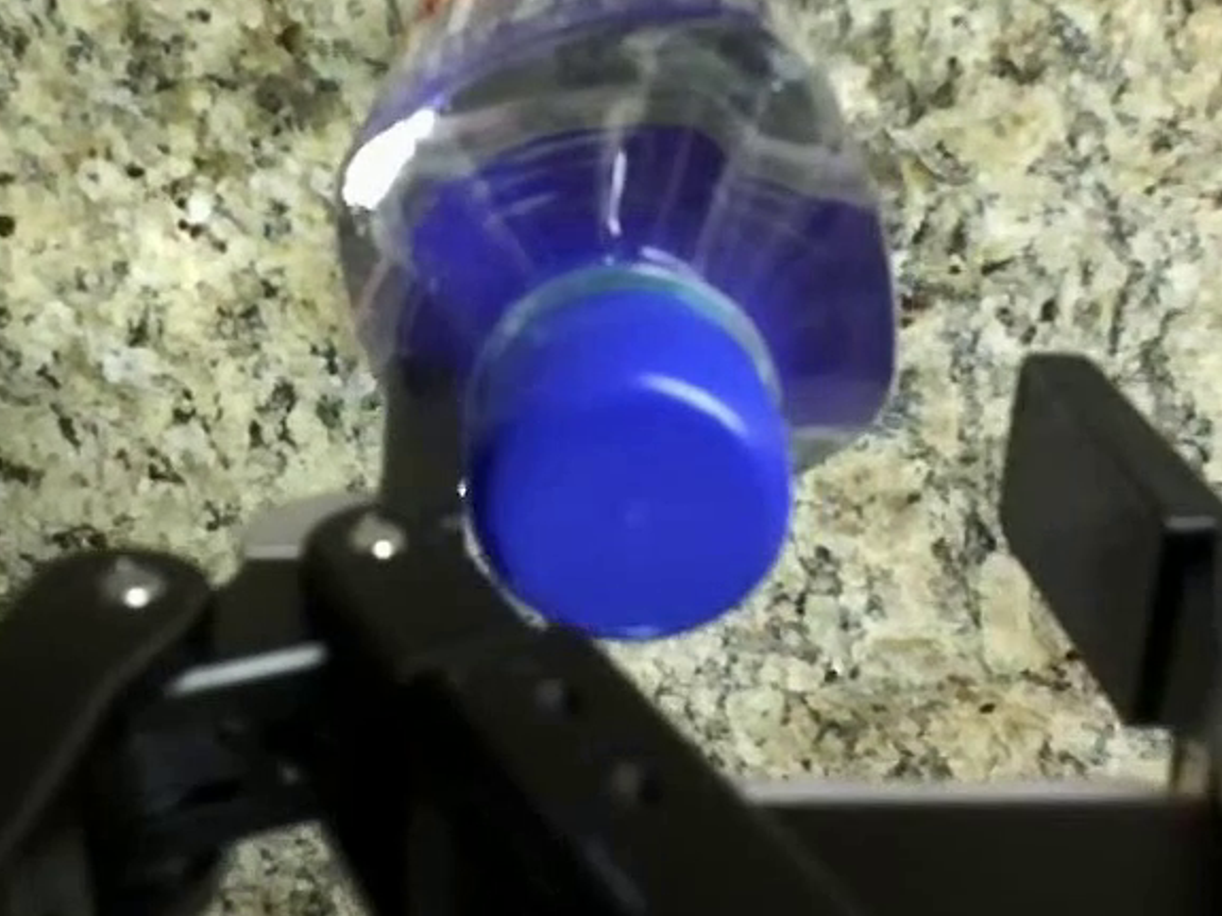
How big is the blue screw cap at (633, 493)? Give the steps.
Physical size ≈ 3.2 cm
Edges: (592, 287), (661, 635)
Apparent size = √((661 - 592)² + (635 - 287)²) = 355 px
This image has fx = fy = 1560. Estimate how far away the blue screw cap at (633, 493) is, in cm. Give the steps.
Depth = focal length · physical size / apparent size = 1560 · 3.2 / 355 = 14.1 cm
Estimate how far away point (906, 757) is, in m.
0.365
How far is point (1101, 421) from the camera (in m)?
0.147
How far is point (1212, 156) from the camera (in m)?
0.305
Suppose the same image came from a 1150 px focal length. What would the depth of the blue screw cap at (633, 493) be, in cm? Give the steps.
Depth = focal length · physical size / apparent size = 1150 · 3.2 / 355 = 10.4 cm
